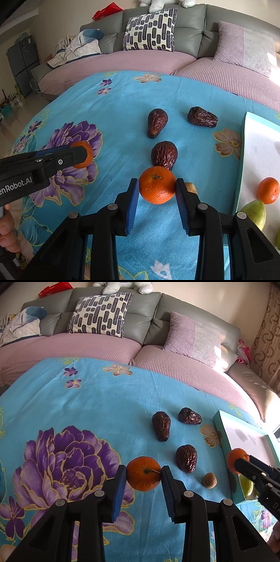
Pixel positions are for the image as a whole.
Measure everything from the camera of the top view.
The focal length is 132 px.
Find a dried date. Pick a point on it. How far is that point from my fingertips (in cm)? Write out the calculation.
Where the fingertips would meet: pixel (156, 184), depth ≈ 12.9 cm
Dried date: pixel (164, 154), depth ≈ 16.3 cm
Ahead = object depth − fingertip depth = 16.3 − 12.9 = 3.4 cm
Right of the fingertips ≈ 1.0 cm
Down from the fingertips ≈ -2.8 cm
Total distance = √(ahead² + right² + down²) = √(3.4² + 1.0² + (-2.8)²) = 4.5 cm
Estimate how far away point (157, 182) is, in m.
0.116
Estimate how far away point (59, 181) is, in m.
0.164
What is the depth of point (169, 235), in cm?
12.2
